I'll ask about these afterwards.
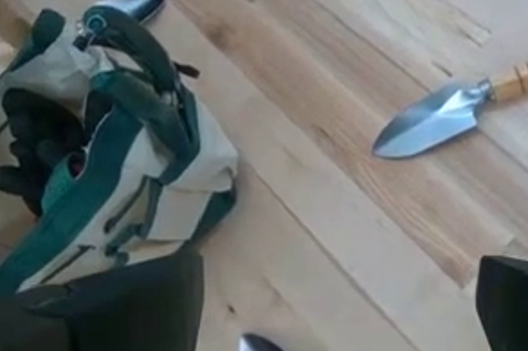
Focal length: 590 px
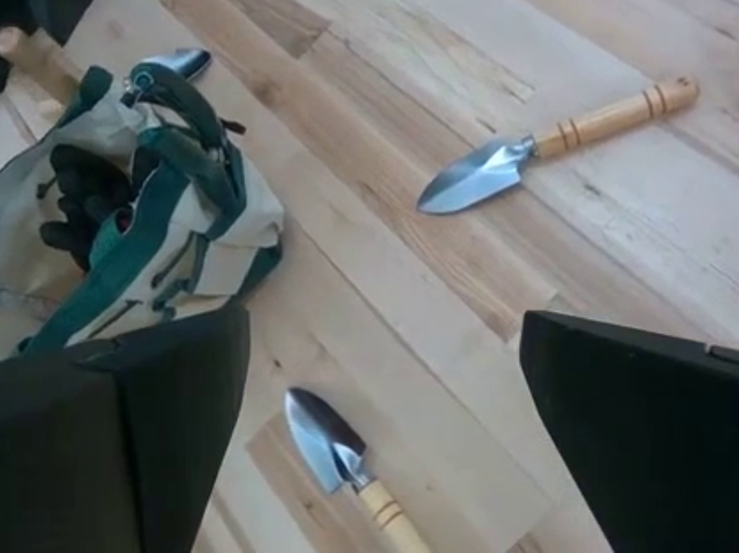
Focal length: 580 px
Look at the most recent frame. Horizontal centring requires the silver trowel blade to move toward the left.
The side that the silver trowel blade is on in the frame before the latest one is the right.
